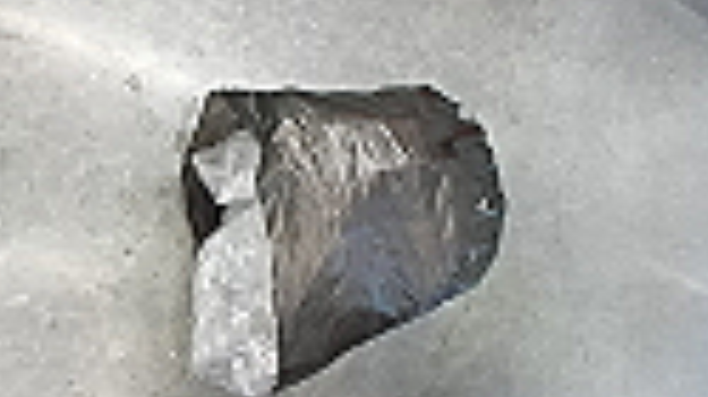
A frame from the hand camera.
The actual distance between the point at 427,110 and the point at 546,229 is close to 45.3 cm.
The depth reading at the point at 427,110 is 56.4 cm.
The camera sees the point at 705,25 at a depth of 124.6 cm.
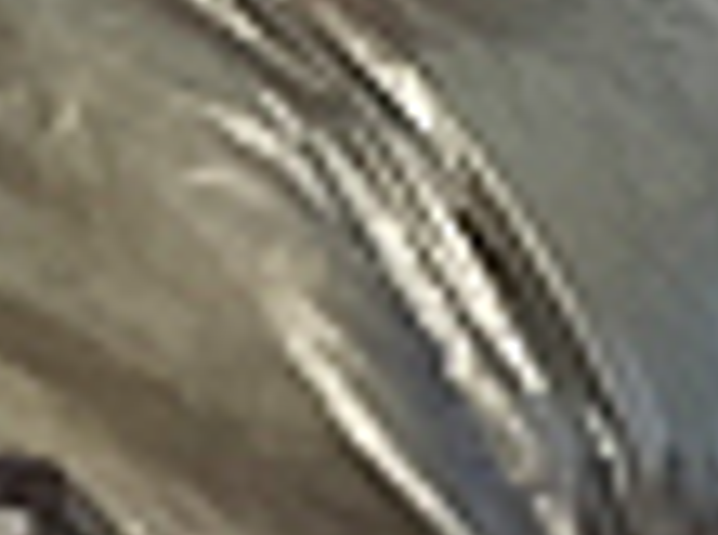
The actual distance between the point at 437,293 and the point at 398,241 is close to 0.7 cm.
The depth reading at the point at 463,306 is 13.1 cm.
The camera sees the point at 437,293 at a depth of 13.1 cm.
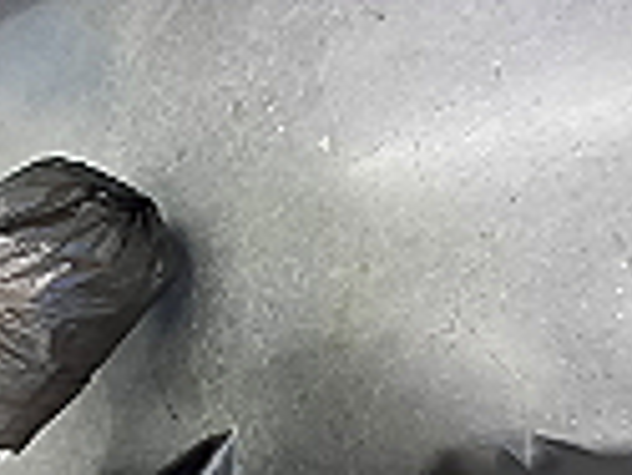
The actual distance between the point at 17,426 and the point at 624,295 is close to 64.6 cm.
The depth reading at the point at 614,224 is 41.0 cm.
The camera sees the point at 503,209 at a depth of 46.2 cm.
